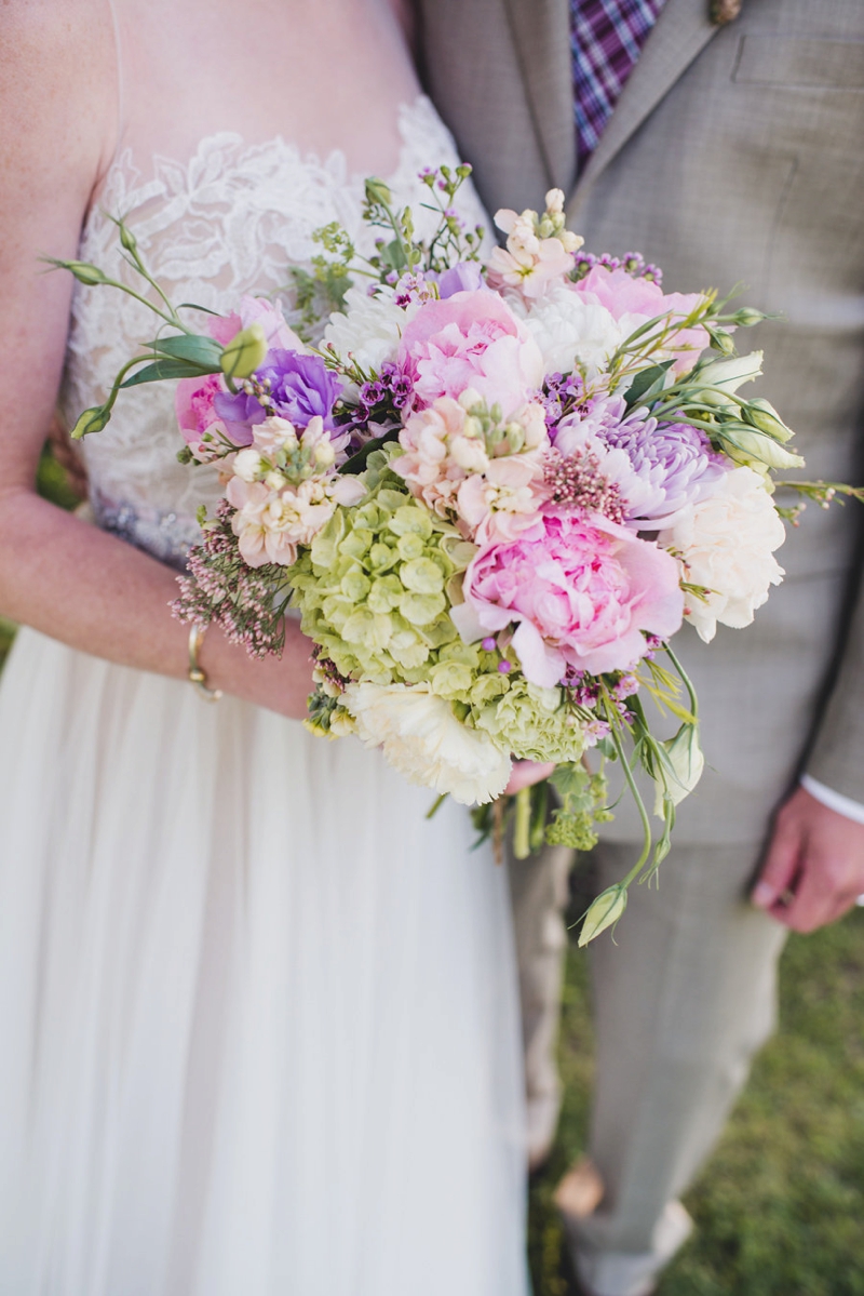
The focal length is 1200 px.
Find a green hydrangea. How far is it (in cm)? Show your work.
Position in the image: (388, 592)
Edges: (364, 473), (447, 698)
Size in pixels = √((447 − 364)² + (698 − 473)²) = 240 px
True size ≈ 10.4 cm
Distance = focal length × true size / size in pixels = 1200 × 10.4 / 240 = 52.0 cm
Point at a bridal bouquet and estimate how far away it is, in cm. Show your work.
Position in the image: (483, 498)
Edges: (121, 226), (697, 724)
Size in pixels = √((697 − 121)² + (724 − 226)²) = 761 px
True size ≈ 34.1 cm
Distance = focal length × true size / size in pixels = 1200 × 34.1 / 761 = 53.8 cm
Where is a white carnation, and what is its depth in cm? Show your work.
Position in the image: (729, 551)
Edges: (709, 642), (742, 468)
Size in pixels = √((742 − 709)² + (642 − 468)²) = 177 px
True size ≈ 7.9 cm
Distance = focal length × true size / size in pixels = 1200 × 7.9 / 177 = 53.6 cm
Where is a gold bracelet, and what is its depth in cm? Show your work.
Position in the image: (196, 668)
Edges: (192, 627), (208, 702)
Size in pixels = √((208 − 192)² + (702 − 627)²) = 77 px
True size ≈ 4.5 cm
Distance = focal length × true size / size in pixels = 1200 × 4.5 / 77 = 70.1 cm
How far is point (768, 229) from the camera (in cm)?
74.6
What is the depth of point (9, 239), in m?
0.618
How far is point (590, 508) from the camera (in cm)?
51.0
